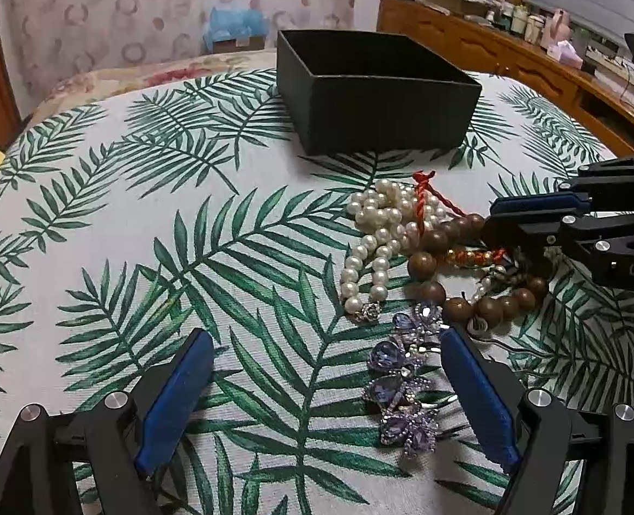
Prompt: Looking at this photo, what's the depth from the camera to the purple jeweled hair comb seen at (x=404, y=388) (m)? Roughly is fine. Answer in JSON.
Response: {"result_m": 0.11}

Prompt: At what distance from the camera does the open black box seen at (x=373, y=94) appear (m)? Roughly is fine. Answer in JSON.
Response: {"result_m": 0.18}

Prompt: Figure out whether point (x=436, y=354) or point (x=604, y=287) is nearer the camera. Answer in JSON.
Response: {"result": "point (x=436, y=354)"}

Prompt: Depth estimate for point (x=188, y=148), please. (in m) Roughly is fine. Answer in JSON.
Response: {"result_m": 0.21}

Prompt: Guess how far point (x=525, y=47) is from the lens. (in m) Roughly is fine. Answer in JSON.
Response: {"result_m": 1.06}

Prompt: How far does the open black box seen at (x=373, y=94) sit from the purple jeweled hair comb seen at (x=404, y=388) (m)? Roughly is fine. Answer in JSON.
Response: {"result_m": 0.16}

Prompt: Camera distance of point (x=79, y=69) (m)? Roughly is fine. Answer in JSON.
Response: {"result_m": 1.39}

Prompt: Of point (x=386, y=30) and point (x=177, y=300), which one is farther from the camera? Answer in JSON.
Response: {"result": "point (x=386, y=30)"}

